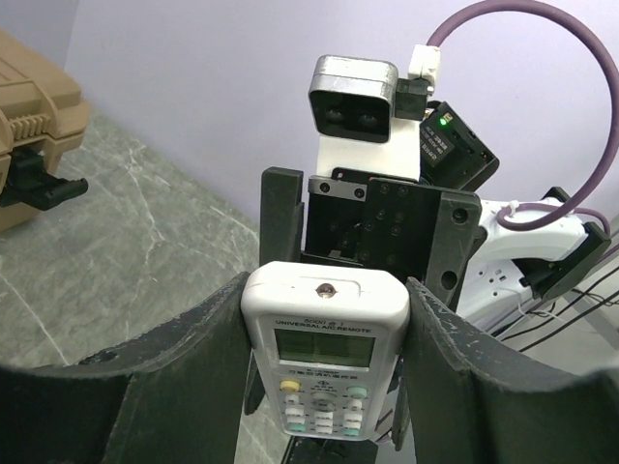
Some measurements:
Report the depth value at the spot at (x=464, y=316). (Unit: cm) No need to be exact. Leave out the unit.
53
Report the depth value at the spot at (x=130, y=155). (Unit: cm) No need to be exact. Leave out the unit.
80
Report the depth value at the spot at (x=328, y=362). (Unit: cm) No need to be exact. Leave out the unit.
14
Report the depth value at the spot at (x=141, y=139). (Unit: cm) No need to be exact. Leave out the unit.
85
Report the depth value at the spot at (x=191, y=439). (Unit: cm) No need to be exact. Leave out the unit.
9
